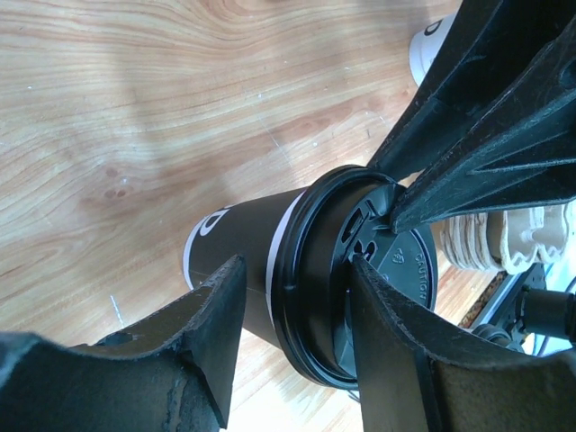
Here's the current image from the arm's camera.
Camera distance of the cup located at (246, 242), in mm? 165 millimeters
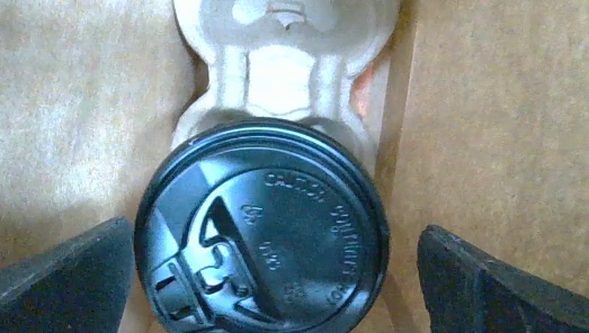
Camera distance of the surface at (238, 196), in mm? 137 millimeters
